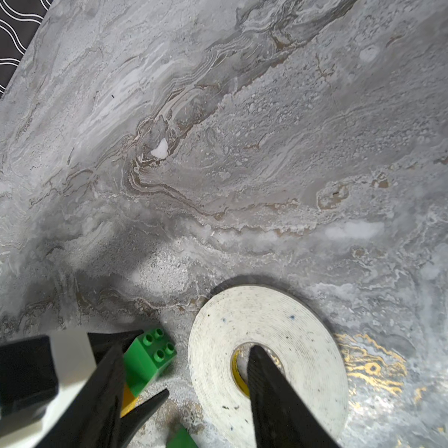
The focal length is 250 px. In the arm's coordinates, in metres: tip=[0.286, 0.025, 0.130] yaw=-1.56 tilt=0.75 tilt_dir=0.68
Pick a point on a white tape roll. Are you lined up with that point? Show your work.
White tape roll: at (251, 313)
Going straight down, the gripper lands at: (261, 304)
Offset right in the picture ~ -0.008 m
Offset up in the picture ~ -0.008 m
Picture right, in the arm's axes = (cos(yaw), sin(yaw)) = (cos(-1.56), sin(-1.56)) = (0.011, -1.000)
Picture up, in the arm's axes = (-sin(yaw), cos(yaw)) = (1.000, 0.011)
Move = offset right * picture right + offset up * picture up = -0.008 * (0.011, -1.000) + (-0.008) * (1.000, 0.011) = (-0.008, 0.008) m
New position = tip + move = (0.286, 0.025) + (-0.008, 0.008) = (0.278, 0.033) m
Distance to move = sqrt((-0.008)**2 + 0.008**2) = 0.011 m
Lined up (within 0.02 m)? 0.011 < 0.02, so yes
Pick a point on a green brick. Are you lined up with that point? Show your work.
Green brick: at (149, 355)
Going straight down, the gripper lands at: (261, 304)
Offset right in the picture ~ -0.094 m
Offset up in the picture ~ -0.048 m
Picture right, in the arm's axes = (cos(yaw), sin(yaw)) = (cos(-1.56), sin(-1.56)) = (0.011, -1.000)
Picture up, in the arm's axes = (-sin(yaw), cos(yaw)) = (1.000, 0.011)
Move = offset right * picture right + offset up * picture up = -0.094 * (0.011, -1.000) + (-0.048) * (1.000, 0.011) = (-0.049, 0.093) m
New position = tip + move = (0.286, 0.025) + (-0.049, 0.093) = (0.237, 0.118) m
Distance to move = sqrt((-0.049)**2 + 0.093**2) = 0.105 m
Lined up (within 0.02 m)? 0.105 >= 0.02, so no
